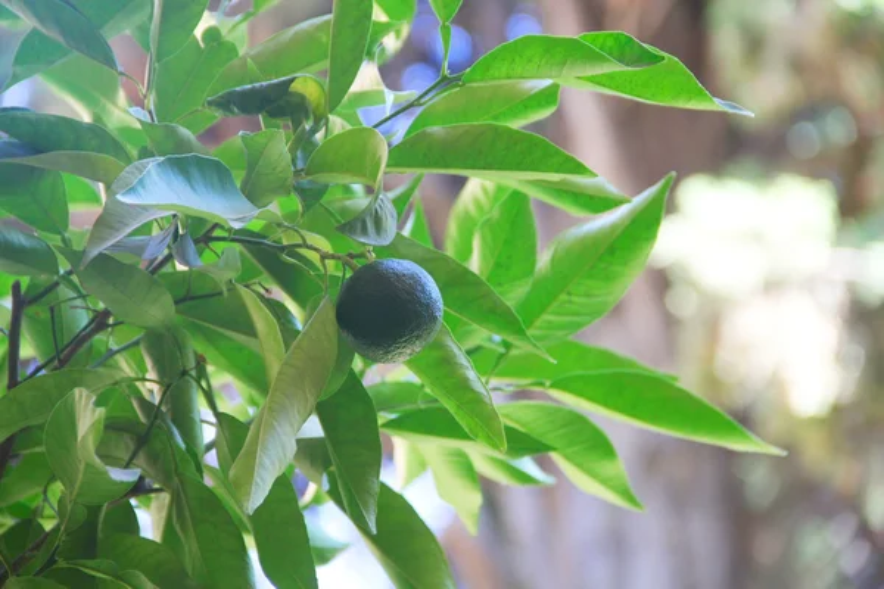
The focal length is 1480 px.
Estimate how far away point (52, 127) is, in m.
0.63
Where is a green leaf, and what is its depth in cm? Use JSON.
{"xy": [506, 164], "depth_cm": 63.3}
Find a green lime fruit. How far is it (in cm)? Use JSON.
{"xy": [389, 309], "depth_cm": 58.7}
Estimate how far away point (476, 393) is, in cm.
60.5
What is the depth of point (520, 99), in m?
0.70
